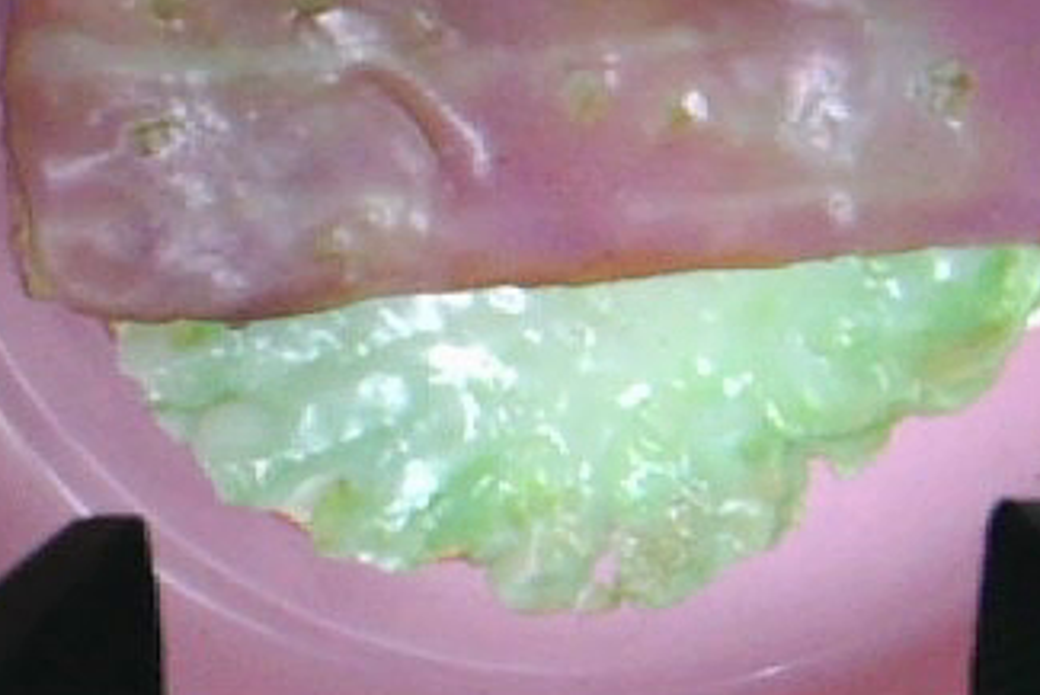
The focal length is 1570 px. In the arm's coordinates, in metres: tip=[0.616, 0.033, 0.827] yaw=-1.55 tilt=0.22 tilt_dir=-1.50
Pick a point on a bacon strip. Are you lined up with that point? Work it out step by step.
Bacon strip: at (273, 116)
Spot straight below the gripper: (438, 305)
Gap right in the picture ≈ -0.018 m
Gap up in the picture ≈ 0.023 m
Picture right, in the arm's axes = (cos(yaw), sin(yaw)) = (cos(-1.55), sin(-1.55)) = (0.021, -1.000)
Picture up, in the arm's axes = (-sin(yaw), cos(yaw)) = (1.000, 0.021)
Move = gap right × picture right + gap up × picture up = -0.018 × (0.021, -1.000) + 0.023 × (1.000, 0.021) = (0.023, 0.018) m
New position = tip + move = (0.616, 0.033) + (0.023, 0.018) = (0.639, 0.051) m
Distance to move = √(0.023² + 0.018²) = 0.029 m
Lined up (within 0.02 m)? 0.029 ≥ 0.02, so no
